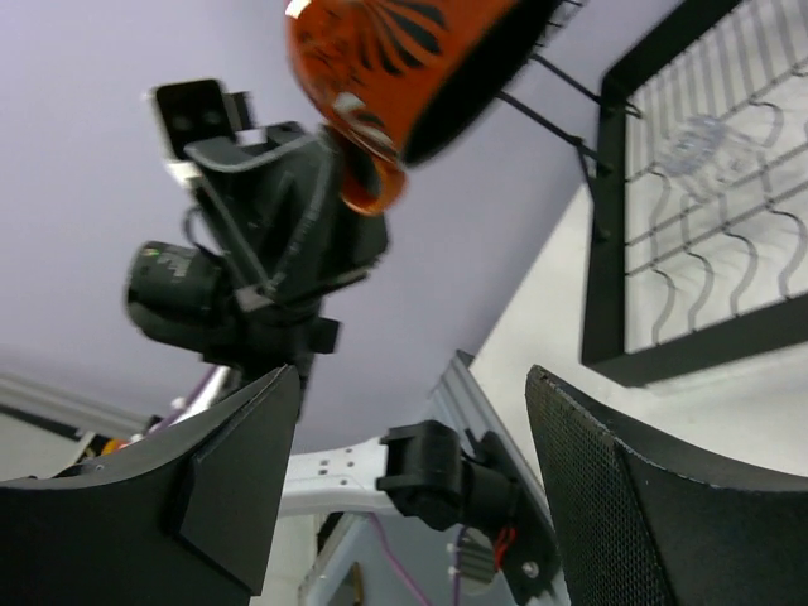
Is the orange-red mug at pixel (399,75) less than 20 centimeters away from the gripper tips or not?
yes
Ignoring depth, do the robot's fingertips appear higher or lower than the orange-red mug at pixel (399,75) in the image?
lower
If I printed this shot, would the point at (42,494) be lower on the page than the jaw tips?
yes
